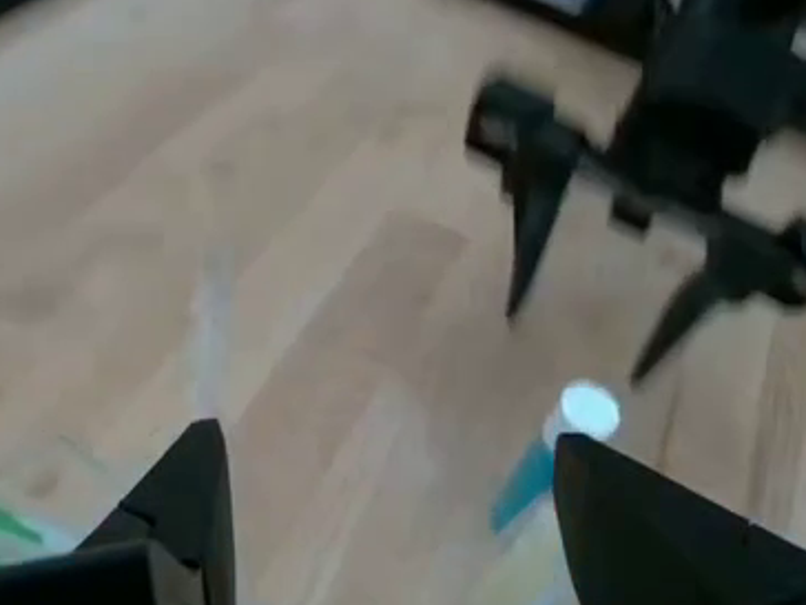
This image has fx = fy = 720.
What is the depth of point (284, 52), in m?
0.52
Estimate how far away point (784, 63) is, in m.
0.26
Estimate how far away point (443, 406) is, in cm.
36.0
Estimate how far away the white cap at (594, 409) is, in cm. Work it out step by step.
Physical size ≈ 2.3 cm
Edge pixels: (558, 406), (619, 412)
Apparent size = √((619 − 558)² + (412 − 406)²) = 61 px
Depth = focal length × physical size / apparent size = 720 × 2.3 / 61 = 27.1 cm
